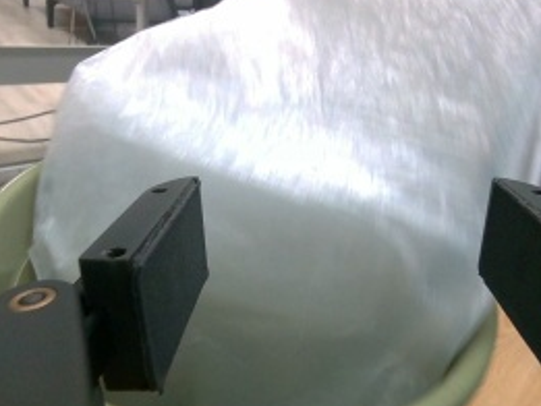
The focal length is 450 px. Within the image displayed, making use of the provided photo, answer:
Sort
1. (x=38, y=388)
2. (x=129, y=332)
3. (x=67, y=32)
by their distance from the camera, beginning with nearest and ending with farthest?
(x=38, y=388)
(x=129, y=332)
(x=67, y=32)

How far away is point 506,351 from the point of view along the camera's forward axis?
16.73 inches

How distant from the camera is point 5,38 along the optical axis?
3.13m

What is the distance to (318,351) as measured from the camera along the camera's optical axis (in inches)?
6.23

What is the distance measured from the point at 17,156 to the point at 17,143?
0.11 m

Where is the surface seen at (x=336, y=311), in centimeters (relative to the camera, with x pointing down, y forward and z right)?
(3.9, 15.8, 2.4)

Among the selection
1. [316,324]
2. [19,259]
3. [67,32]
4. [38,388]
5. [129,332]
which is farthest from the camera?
[67,32]

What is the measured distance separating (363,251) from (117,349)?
3.95 inches

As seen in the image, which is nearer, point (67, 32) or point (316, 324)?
point (316, 324)

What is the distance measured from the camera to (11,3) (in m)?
3.92

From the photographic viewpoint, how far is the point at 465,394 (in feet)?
0.46

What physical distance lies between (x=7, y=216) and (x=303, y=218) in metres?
0.12

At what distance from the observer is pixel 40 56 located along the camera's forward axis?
1.84m

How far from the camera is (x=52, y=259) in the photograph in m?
0.20

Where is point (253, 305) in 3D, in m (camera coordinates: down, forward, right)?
(0.037, 0.162, -0.006)

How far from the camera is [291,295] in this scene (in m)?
0.16

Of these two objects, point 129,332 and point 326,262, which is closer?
point 129,332

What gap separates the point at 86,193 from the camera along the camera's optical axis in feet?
0.63

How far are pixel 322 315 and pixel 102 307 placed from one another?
0.315 ft

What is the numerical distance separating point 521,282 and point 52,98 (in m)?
2.65

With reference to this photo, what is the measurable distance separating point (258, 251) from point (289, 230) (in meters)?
0.01

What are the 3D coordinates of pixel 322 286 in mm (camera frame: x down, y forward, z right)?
(30, 160, 19)

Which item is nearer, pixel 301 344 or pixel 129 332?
pixel 129 332
